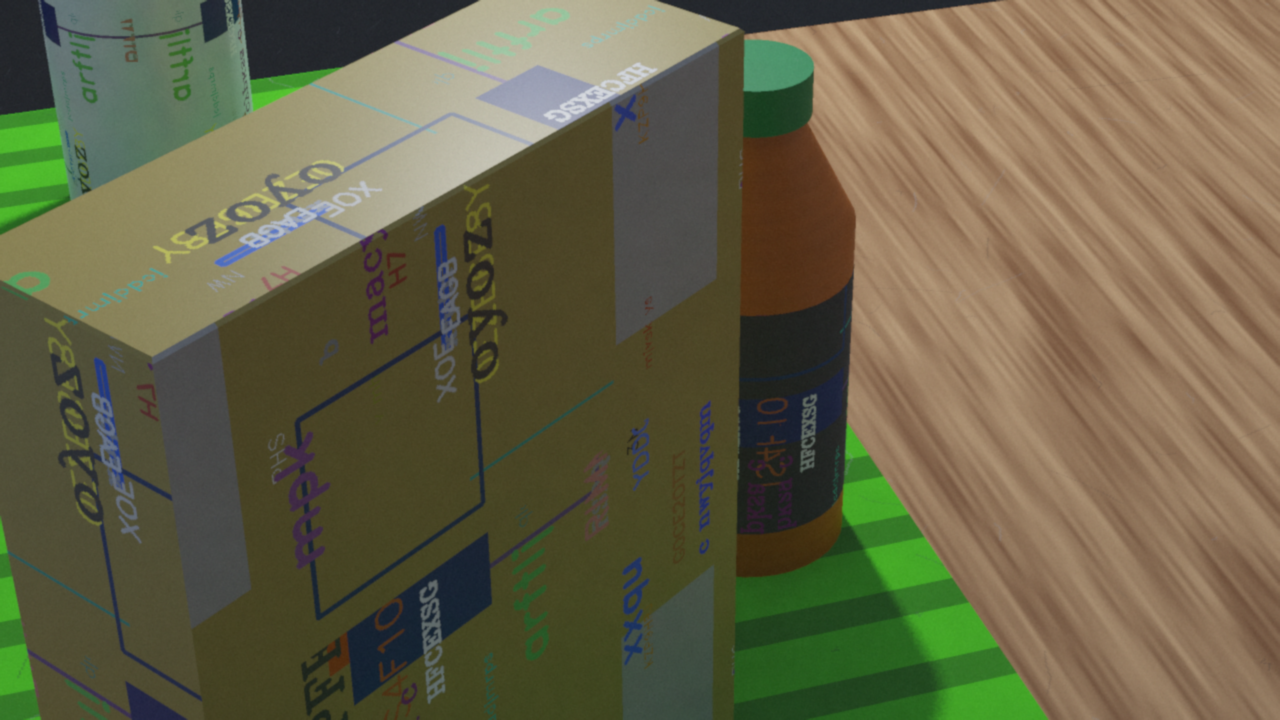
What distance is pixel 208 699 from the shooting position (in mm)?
424

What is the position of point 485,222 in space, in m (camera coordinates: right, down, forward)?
(-0.029, -0.026, 0.441)

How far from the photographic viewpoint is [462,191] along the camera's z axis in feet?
1.42

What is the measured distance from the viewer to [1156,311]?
766mm

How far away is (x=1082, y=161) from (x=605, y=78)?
42.0 cm

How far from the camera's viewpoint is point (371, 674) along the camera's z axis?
1.515ft

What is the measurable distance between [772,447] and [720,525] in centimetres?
7.7

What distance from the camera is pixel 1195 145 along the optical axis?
86.2cm

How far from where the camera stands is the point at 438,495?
45.9cm

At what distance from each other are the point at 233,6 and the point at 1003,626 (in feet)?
1.10

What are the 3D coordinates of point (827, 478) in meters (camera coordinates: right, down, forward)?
(0.052, 0.033, 0.643)

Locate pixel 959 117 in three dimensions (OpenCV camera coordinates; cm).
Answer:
(12.1, -9.2, 88.3)

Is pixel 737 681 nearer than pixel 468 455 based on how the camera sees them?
No

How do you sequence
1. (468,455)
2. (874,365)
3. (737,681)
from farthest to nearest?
(874,365) → (737,681) → (468,455)

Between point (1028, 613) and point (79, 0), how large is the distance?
0.36 m

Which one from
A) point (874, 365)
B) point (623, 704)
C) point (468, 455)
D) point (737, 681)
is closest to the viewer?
point (468, 455)

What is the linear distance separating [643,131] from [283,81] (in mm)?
466

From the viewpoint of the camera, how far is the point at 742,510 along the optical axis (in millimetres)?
637

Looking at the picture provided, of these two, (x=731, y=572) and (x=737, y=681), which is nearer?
(x=731, y=572)

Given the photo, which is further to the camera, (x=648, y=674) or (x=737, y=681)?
(x=737, y=681)

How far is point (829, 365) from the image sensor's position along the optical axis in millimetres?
622

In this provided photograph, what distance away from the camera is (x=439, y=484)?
45.8 cm

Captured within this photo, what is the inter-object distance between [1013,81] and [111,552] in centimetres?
56.2
